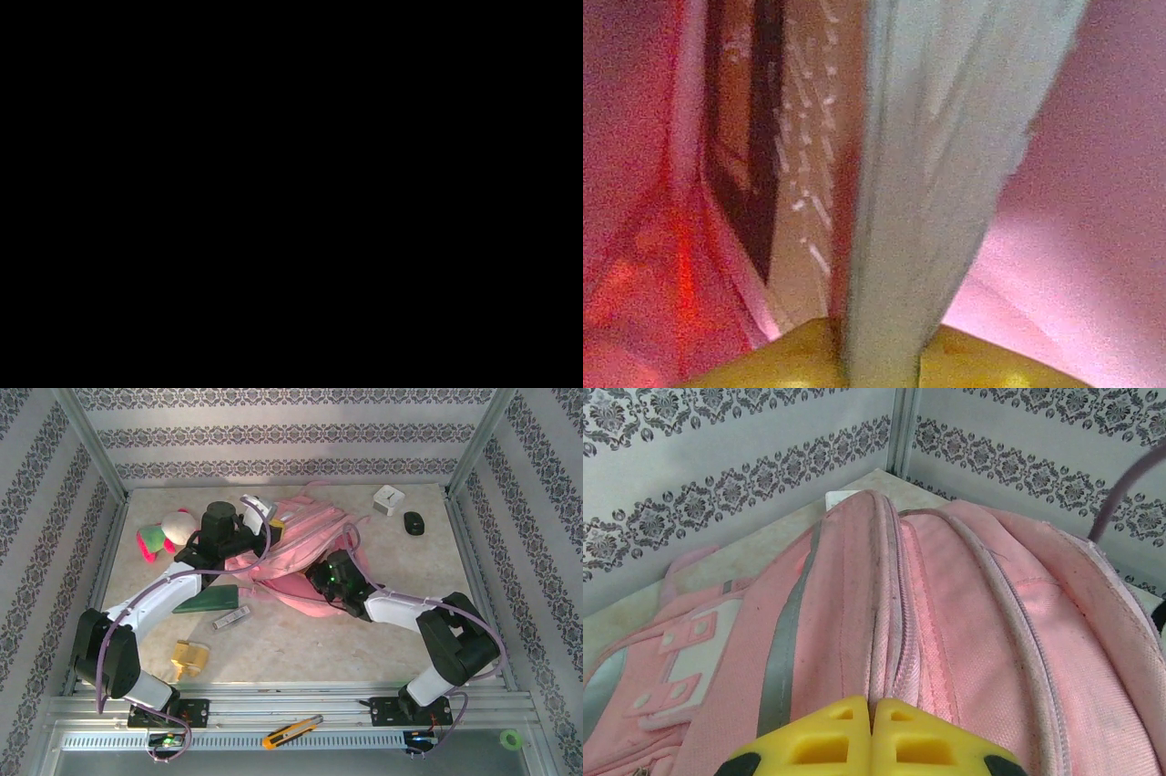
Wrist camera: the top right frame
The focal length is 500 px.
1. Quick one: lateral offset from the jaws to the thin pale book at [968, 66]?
Approximately 0.015 m right.
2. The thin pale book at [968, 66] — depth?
Roughly 0.078 m.
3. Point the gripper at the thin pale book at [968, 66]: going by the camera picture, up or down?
It has to go up to point at the thin pale book at [968, 66].
